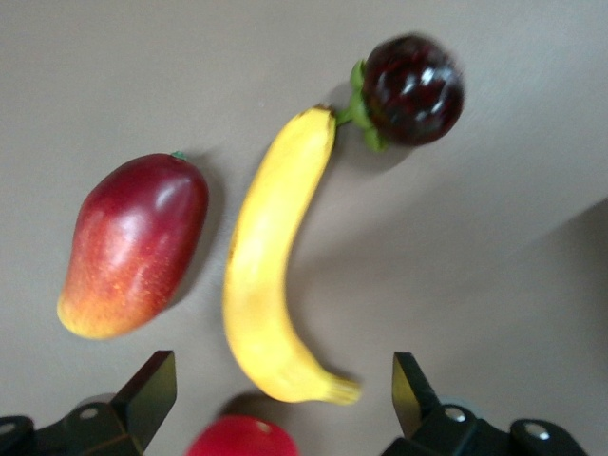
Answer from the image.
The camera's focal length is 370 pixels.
* **camera-to-pinkish-red round fruit at (242,438) distance:** 8.3 inches
* **the oval red-orange fruit at (134,247) z-depth:** 7.6 inches
* **depth to the dark purple round fruit at (413,90):** 7.4 inches
* **distance camera to the surface at (518,81):** 9.4 inches
* **viewer distance to the surface at (68,28):** 9.4 inches
* **camera range to the surface at (571,385):** 10.0 inches
* **range to the surface at (408,423):** 4.9 inches
* **measured distance the oval red-orange fruit at (134,247) to the pinkish-red round fruit at (242,438):** 4.9 inches
